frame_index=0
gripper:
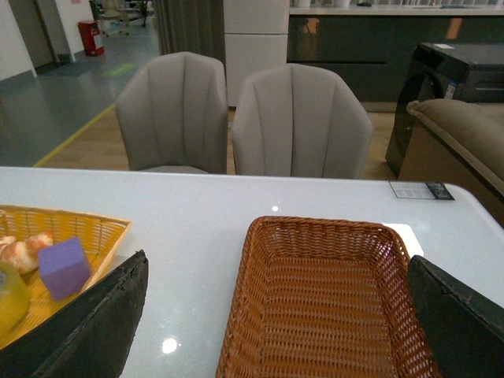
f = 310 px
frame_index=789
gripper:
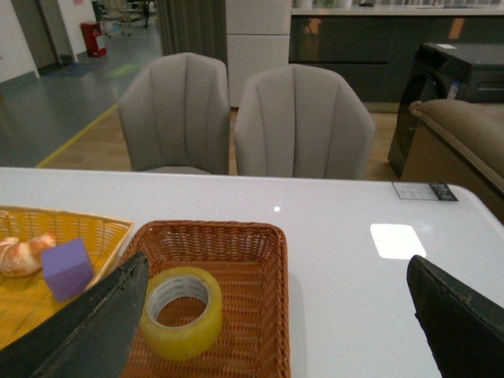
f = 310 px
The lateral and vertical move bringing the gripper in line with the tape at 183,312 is 11.2 centimeters to the left and 31.7 centimeters down.
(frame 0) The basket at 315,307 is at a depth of 48.0 centimeters.
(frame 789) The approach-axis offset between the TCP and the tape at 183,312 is 23.7 centimeters.
